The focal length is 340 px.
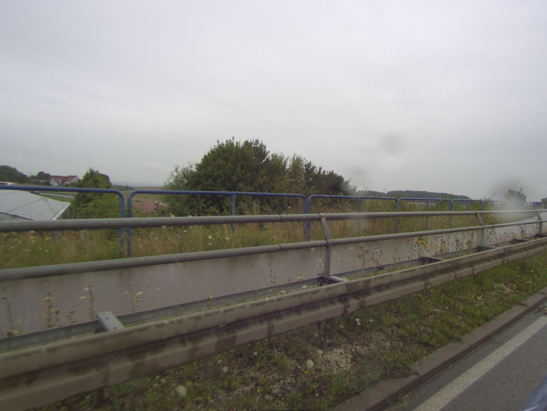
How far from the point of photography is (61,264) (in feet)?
16.6

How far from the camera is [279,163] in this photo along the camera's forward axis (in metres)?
34.0

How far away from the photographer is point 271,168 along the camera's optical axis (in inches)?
1349

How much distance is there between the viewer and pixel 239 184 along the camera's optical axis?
3044cm

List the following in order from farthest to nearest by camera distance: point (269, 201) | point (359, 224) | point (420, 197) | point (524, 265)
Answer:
point (269, 201)
point (420, 197)
point (359, 224)
point (524, 265)

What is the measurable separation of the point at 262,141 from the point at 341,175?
11.3 metres

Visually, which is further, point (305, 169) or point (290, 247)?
point (305, 169)

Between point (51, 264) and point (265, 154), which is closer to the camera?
point (51, 264)

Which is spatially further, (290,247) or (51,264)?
(290,247)

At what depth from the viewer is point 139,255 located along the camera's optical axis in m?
5.73

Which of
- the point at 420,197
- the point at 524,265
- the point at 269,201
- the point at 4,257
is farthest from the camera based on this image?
the point at 269,201

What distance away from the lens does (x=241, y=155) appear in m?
30.7

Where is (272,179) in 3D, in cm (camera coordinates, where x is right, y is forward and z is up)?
(-2, 3467, 258)

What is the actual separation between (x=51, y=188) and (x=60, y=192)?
0.73m

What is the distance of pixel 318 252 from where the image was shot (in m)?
7.55

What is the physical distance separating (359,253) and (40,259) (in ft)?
18.0

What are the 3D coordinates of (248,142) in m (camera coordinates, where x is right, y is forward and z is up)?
(-2.55, 35.20, 6.28)

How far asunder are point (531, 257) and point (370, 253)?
3179 millimetres

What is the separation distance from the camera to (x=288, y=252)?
7309mm

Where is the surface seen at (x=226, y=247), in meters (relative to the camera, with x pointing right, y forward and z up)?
(-0.91, 6.64, -0.78)

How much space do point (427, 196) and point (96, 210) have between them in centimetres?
1245

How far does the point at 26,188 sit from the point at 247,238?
141 inches

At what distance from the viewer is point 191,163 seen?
30.0 meters
